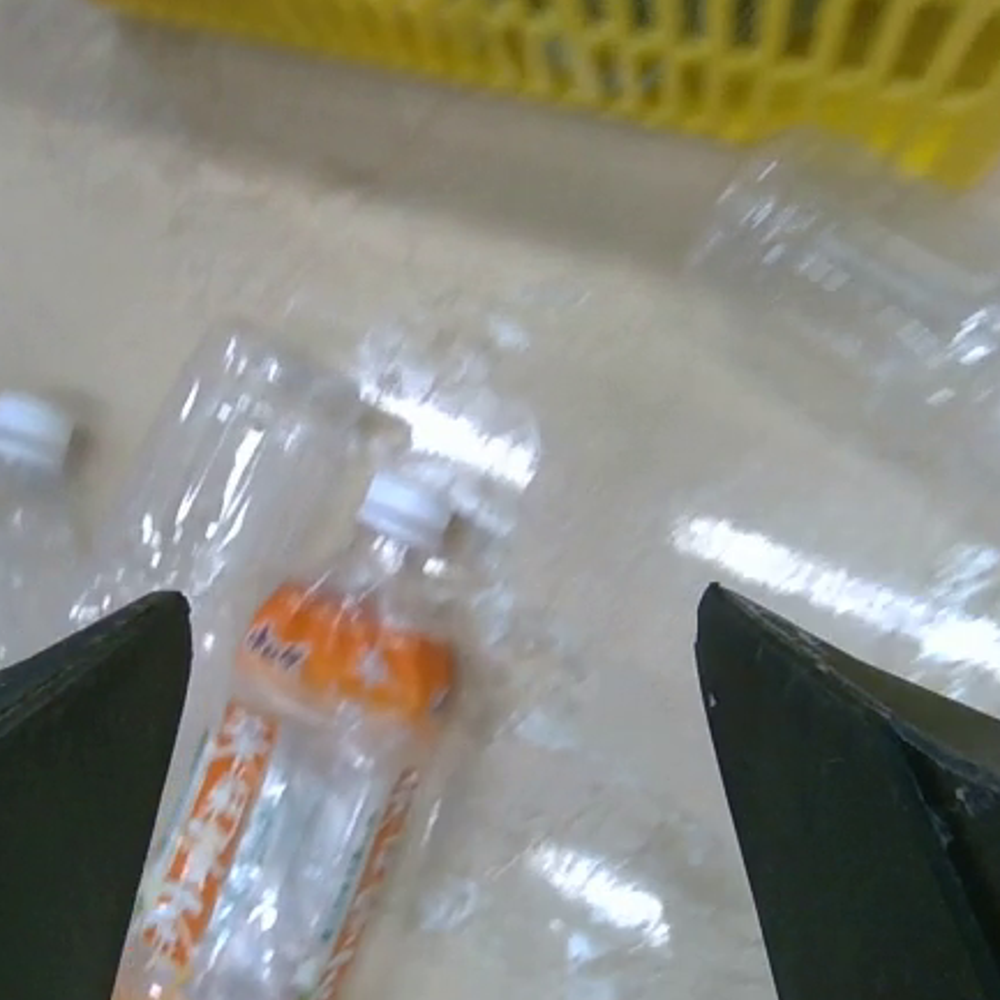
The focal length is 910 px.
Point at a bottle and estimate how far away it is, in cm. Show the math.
Pixel: (262, 883)
Edge pixels: (209, 739), (408, 819)
Span in the image = sqrt((408 - 209)^2 + (819 - 739)^2) = 214 px
Real span ≈ 7.1 cm
Distance = focal length * real span / span in the image = 910 * 7.1 / 214 = 30.2 cm
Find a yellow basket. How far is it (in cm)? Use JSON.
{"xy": [924, 45], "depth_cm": 22.4}
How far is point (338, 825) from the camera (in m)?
0.282
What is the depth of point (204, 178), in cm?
38.8
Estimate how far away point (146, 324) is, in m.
0.384
